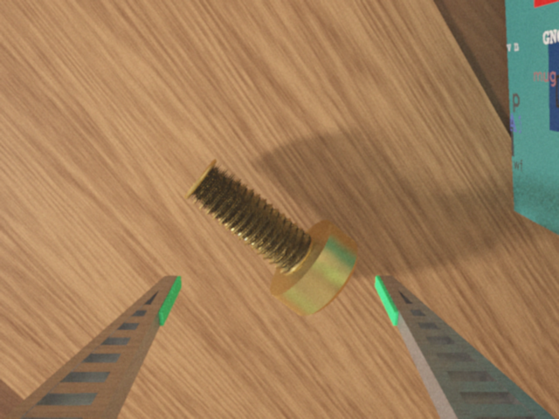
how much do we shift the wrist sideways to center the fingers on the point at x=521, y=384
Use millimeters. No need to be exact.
123 right
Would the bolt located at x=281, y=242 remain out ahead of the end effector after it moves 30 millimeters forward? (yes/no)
No
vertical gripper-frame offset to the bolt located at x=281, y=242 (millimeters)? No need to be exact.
8 up
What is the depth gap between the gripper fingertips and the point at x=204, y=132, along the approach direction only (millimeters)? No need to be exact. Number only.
45
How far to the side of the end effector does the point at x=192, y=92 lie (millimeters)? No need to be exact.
35 left
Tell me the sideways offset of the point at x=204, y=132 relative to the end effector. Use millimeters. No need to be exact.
31 left
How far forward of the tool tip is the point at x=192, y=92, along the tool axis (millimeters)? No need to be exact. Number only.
45
